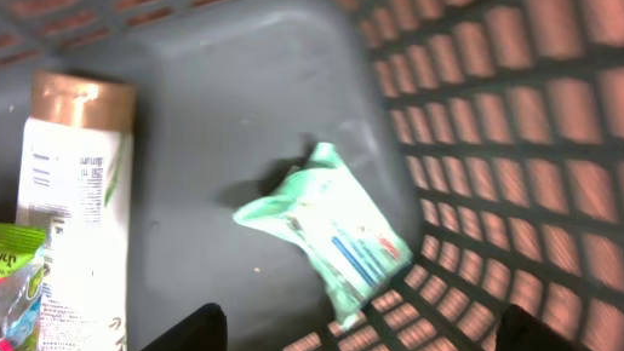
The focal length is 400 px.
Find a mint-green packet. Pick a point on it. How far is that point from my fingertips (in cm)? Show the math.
Where the fingertips would meet: pixel (352, 325), depth ≈ 9.5 cm
Mint-green packet: pixel (319, 211), depth ≈ 25.9 cm
Ahead = object depth - fingertip depth = 25.9 - 9.5 = 16.4 cm
Right of the fingertips ≈ -2.4 cm
Down from the fingertips ≈ -1.8 cm
Distance = sqrt(ahead^2 + right^2 + down^2) = sqrt(16.4^2 + (-2.4)^2 + (-1.8)^2) = 16.7 cm
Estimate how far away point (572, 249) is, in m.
0.18
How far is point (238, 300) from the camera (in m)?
0.28
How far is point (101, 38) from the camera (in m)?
0.23
